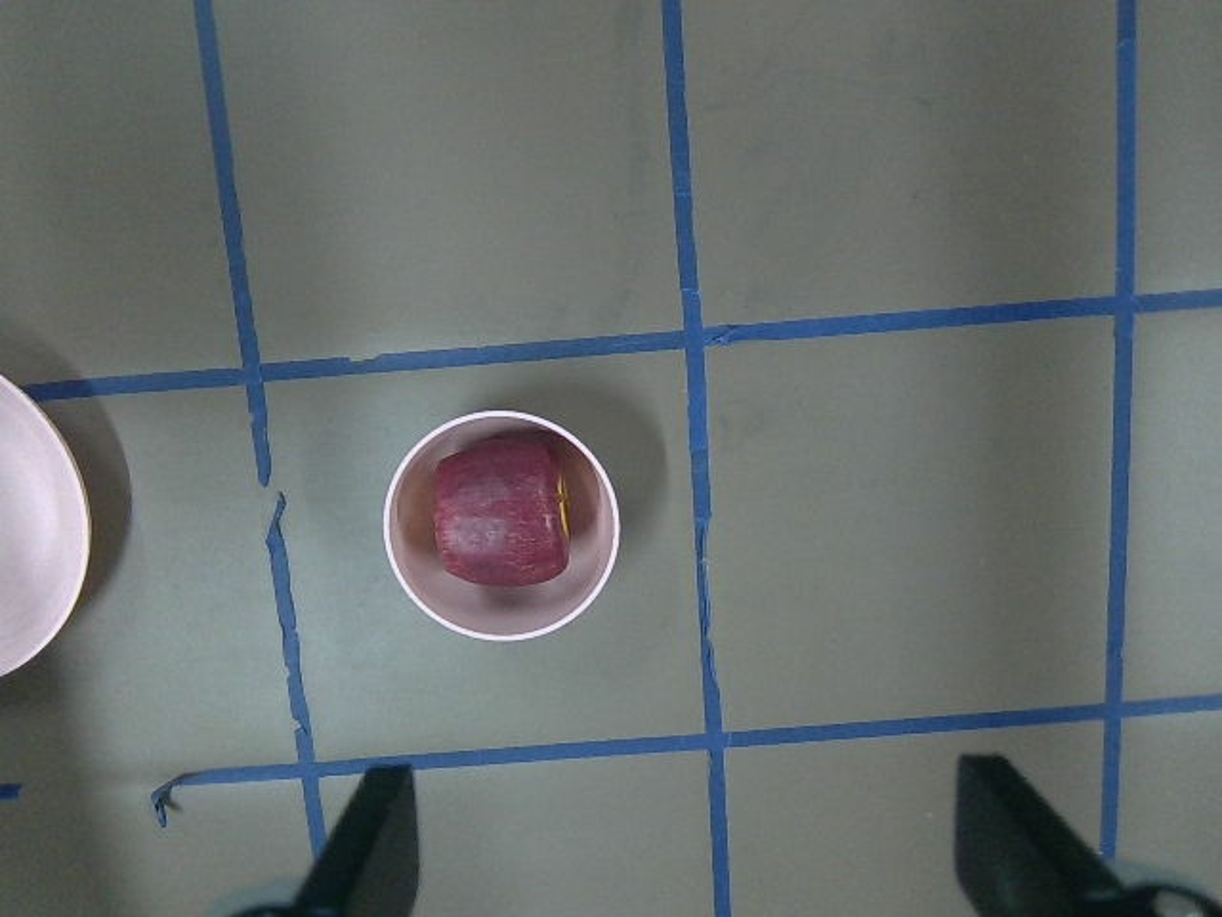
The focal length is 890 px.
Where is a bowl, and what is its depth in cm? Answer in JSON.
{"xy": [485, 612], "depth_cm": 47.2}
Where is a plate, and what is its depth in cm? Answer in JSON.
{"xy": [44, 507], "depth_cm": 49.5}
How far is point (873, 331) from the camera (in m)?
0.48
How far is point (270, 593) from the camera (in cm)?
50.9
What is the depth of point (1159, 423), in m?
0.49
